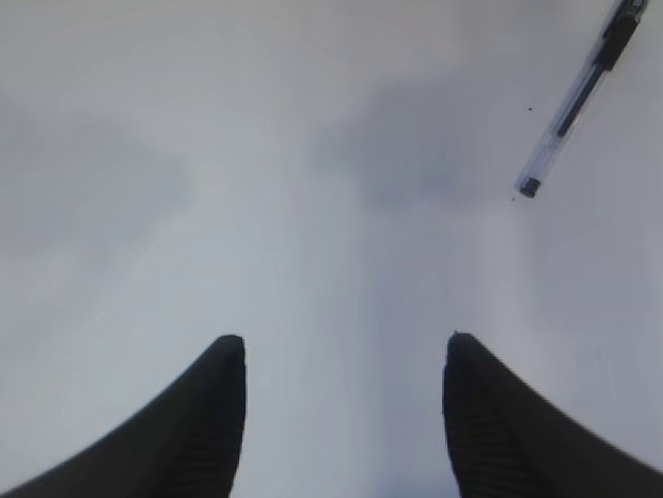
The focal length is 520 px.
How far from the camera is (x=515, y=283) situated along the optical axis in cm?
29.5

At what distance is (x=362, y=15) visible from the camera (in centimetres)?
27.8

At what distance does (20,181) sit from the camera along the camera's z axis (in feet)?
0.858

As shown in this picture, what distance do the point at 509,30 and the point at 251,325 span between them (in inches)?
8.43

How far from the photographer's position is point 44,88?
10.27 inches

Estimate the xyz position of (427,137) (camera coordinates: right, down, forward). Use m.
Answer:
(0.053, -0.061, 0.286)

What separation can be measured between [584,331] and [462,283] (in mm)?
77

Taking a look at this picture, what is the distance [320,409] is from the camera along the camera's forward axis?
0.934ft

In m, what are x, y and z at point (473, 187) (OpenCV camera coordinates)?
(0.079, -0.034, 0.290)

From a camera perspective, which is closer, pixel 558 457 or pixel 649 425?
pixel 558 457

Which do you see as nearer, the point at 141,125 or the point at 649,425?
the point at 141,125

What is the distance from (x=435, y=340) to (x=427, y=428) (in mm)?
48

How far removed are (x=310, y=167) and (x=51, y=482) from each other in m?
0.225

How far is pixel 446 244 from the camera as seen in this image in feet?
0.950

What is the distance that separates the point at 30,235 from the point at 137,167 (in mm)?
61

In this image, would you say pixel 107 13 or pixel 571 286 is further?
pixel 571 286

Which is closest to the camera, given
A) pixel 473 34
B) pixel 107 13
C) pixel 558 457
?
pixel 558 457

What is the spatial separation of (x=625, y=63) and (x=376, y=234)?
0.569 feet

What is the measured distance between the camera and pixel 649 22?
298 millimetres

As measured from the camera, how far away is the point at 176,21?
10.50 inches

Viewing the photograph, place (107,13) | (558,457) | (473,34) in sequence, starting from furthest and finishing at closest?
(473,34), (107,13), (558,457)

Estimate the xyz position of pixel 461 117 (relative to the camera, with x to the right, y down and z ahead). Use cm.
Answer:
(7.2, -7.3, 28.7)

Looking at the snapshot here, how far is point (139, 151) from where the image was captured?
0.878ft
